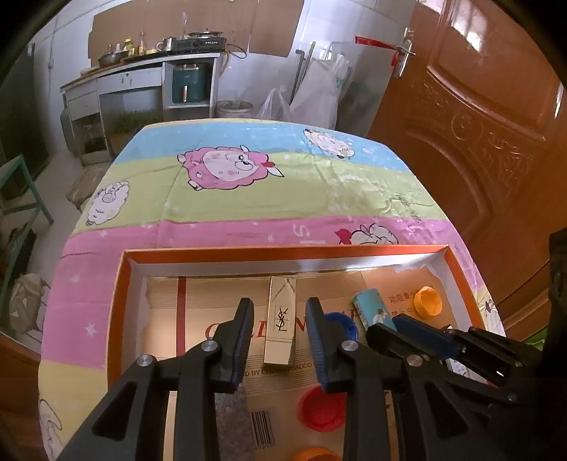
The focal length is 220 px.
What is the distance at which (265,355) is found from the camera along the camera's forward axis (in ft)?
0.373

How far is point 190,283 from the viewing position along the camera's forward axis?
0.483 ft

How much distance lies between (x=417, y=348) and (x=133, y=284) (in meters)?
0.184

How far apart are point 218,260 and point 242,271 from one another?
21 mm

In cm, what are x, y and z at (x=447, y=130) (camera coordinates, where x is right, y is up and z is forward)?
(50.3, 35.6, 44.0)

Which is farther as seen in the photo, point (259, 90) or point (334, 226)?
point (259, 90)

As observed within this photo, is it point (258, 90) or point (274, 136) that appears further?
point (258, 90)

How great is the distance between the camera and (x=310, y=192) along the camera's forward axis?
243 mm

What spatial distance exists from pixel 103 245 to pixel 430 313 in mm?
301

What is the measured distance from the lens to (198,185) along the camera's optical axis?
0.719 feet

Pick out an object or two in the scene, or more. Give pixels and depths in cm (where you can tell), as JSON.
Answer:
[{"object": "gold lipstick box", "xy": [281, 321], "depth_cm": 12.8}, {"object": "sheep-print cloth", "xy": [266, 192], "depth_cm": 23.0}, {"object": "wooden door", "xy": [478, 124]}, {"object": "orange-rimmed tray", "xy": [284, 251], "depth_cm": 14.7}]

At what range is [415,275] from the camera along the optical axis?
7.53 inches

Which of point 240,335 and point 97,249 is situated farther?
point 97,249

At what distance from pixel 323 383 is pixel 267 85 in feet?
6.246

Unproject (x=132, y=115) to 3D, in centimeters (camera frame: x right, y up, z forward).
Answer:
(-116.2, 103.3, 116.1)

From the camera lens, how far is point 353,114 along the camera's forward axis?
1169 mm

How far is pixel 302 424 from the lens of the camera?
10.0 centimetres

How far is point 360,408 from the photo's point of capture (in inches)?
1.86
